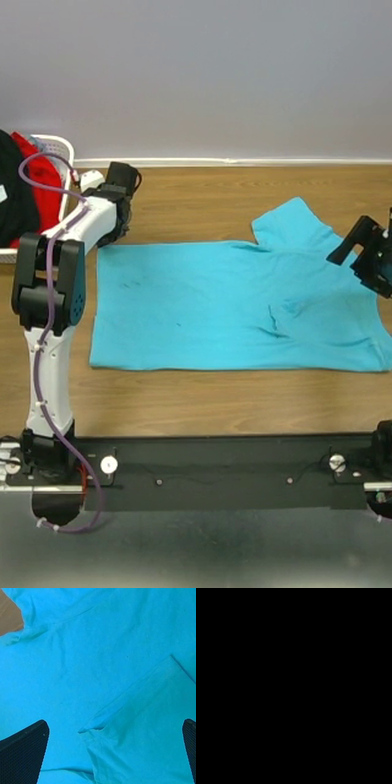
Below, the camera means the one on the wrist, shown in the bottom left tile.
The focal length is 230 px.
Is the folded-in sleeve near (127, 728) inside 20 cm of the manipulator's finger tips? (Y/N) Y
